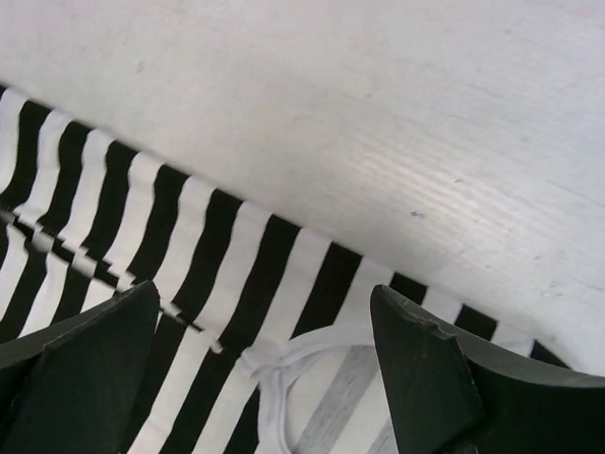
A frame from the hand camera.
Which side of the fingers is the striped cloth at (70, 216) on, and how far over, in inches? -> left: 5.5 inches
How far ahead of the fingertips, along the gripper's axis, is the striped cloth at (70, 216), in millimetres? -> about 110 millimetres
